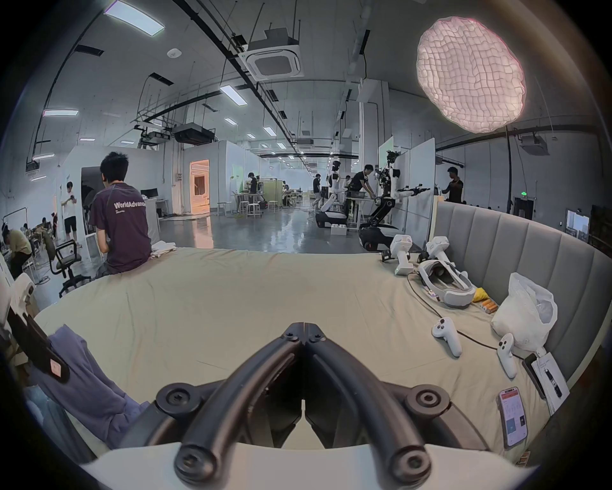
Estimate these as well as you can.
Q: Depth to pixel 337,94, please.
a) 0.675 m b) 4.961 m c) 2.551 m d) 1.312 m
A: b
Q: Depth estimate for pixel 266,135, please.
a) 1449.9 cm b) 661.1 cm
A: b
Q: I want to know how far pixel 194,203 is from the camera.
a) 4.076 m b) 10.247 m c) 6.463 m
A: c
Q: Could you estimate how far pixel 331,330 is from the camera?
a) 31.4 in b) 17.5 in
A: b
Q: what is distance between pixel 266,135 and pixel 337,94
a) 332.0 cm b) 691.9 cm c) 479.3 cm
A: a
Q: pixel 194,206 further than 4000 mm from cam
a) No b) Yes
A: b
